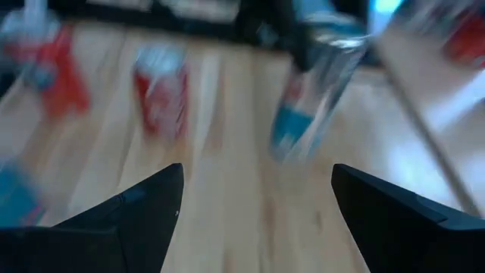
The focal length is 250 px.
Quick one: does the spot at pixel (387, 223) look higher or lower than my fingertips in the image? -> lower
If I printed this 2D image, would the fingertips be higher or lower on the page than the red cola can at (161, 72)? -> lower
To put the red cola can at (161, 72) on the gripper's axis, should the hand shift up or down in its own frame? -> up
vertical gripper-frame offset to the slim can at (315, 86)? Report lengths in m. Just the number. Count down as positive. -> -0.019
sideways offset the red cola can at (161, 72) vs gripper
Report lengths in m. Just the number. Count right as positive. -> -0.097
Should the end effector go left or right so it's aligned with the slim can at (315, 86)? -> right
